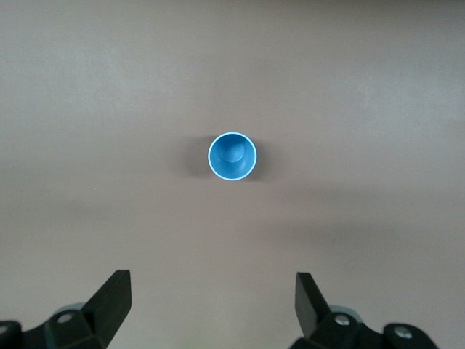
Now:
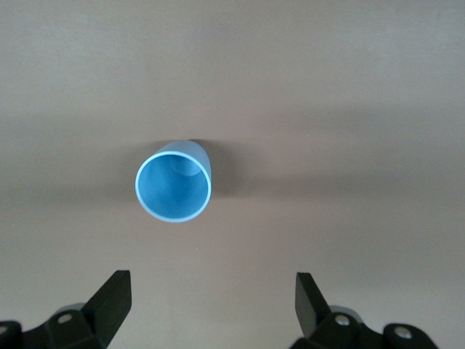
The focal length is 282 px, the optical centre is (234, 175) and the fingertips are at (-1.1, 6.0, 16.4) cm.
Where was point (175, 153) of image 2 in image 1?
[237, 133]
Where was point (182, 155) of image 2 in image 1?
[242, 135]
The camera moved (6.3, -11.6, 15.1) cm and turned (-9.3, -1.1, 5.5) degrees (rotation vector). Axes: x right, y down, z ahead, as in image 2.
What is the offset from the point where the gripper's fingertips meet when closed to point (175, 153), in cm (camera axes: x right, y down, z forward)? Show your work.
In image 1: (237, 133)
Lens distortion: small
Corrected for the turn = (237, 133) rotated by (9.3, 1.1, -5.5) degrees = (236, 84)
Shift in y = 84 - 153 = -69 px
Pixels from centre = 84 - 175 = -91 px
Depth = (focal length * move down - pixels from centre * move ahead) / shift = (282 * (-11.6) - (-91) * 15.1) / (-69) = (-3271.2 - (-1374.1)) / (-69) = -1897.1 / (-69) = 27.5 cm
Right of the camera = (x - centre x) * depth / focal length = (175 - 234) * 27.5 / 282 = -5.8 cm
Down from the camera = (y - centre y) * depth / focal length = (153 - 175) * 27.5 / 282 = -2.1 cm
From the fingertips = (right, down, depth) - fingertips = (-5.8, -2.1, 27.5) - (-1.1, 6.0, 16.4) = (-4.7, -8.1, 11.1) cm
Between the fingers? no
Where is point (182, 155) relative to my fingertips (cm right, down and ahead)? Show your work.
In image 1: (242, 135)
Lens distortion: small
Corrected for the turn = (242, 135) rotated by (9.3, 1.1, -5.5) degrees = (242, 86)
Shift in y = 86 - 155 = -69 px
Pixels from centre = 86 - 175 = -89 px
Depth = (focal length * move down - pixels from centre * move ahead) / shift = (282 * (-11.6) - (-89) * 15.1) / (-69) = (-3271.2 - (-1343.9)) / (-69) = -1927.3 / (-69) = 27.9 cm
Right of the camera = (x - centre x) * depth / focal length = (182 - 234) * 27.9 / 282 = -5.1 cm
Down from the camera = (y - centre y) * depth / focal length = (155 - 175) * 27.9 / 282 = -2.0 cm
From the fingertips = (right, down, depth) - fingertips = (-5.1, -2.0, 27.9) - (-1.1, 6.0, 16.4) = (-4.0, -8.0, 11.5) cm
Between the fingers? no
